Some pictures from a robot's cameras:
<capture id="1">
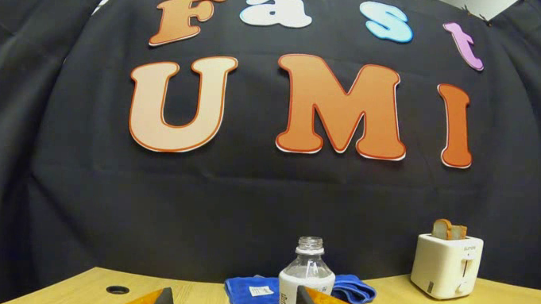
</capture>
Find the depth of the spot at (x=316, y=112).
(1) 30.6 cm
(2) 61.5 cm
2
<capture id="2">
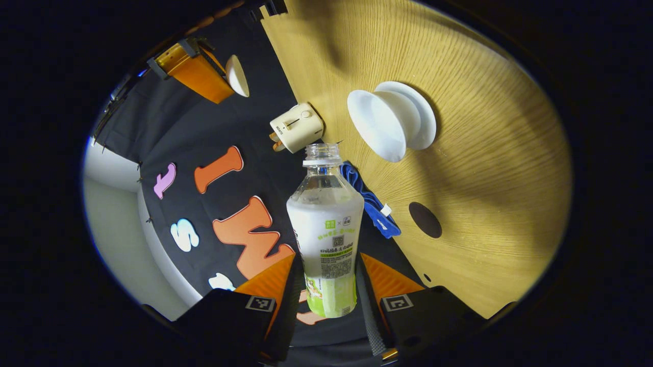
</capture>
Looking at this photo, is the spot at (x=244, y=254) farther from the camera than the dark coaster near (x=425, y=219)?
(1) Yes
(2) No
1
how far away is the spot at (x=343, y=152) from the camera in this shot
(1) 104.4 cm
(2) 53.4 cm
2
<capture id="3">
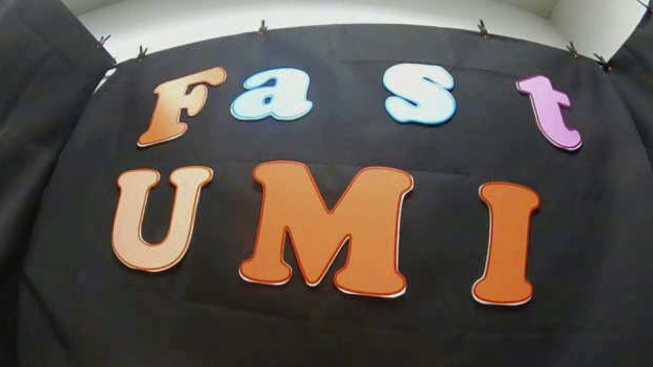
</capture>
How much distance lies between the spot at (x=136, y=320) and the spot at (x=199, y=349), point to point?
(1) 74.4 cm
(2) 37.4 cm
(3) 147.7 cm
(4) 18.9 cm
4
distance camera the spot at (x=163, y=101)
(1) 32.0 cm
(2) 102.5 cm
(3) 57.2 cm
2
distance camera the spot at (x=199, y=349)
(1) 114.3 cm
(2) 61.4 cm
2
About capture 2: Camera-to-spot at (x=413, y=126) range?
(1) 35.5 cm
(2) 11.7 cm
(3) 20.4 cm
2
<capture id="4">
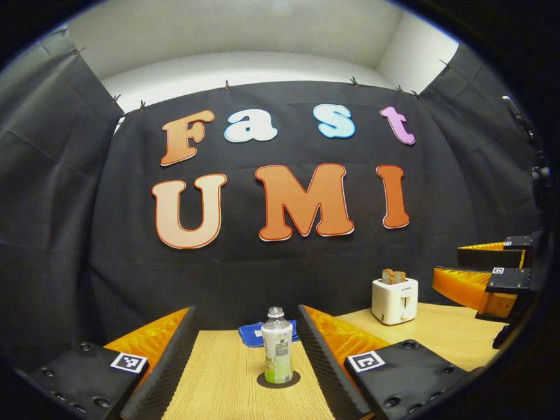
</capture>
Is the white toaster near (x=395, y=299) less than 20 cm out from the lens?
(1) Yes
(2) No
2
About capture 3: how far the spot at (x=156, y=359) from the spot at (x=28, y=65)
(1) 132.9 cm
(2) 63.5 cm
1
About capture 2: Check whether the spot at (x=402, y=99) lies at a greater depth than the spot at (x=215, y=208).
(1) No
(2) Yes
1
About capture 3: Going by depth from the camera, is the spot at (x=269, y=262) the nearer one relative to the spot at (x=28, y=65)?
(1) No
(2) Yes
2
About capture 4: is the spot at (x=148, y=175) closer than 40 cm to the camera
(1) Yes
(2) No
2
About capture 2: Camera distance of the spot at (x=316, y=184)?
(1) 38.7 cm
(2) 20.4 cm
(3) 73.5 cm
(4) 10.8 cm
4
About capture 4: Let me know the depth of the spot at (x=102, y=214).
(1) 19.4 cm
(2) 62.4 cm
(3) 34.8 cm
2
